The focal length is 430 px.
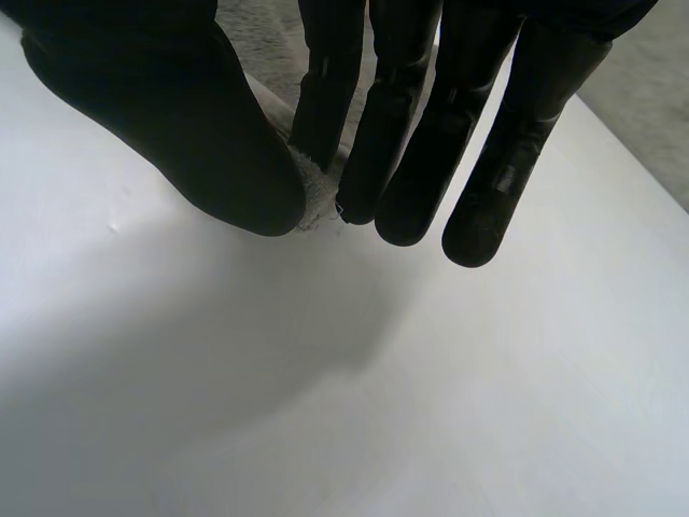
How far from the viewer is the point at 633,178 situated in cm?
46.5

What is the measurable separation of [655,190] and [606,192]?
0.387ft

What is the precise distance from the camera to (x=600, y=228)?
0.385m

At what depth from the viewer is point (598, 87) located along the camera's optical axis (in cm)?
55.7

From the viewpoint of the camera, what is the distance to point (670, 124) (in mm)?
516

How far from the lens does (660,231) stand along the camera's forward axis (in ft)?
1.440

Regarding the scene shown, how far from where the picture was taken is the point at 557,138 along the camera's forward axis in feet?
1.433

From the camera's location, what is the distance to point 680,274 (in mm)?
413

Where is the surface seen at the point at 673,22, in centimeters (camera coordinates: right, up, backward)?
(38.7, 27.1, -49.0)

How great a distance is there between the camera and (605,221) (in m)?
0.396

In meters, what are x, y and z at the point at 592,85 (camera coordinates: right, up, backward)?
(0.337, 0.226, -0.561)

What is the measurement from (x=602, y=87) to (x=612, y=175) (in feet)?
0.598

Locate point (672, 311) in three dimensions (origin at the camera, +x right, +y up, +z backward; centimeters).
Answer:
(29.9, -5.1, -37.8)

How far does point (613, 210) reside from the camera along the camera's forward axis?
1.347 feet
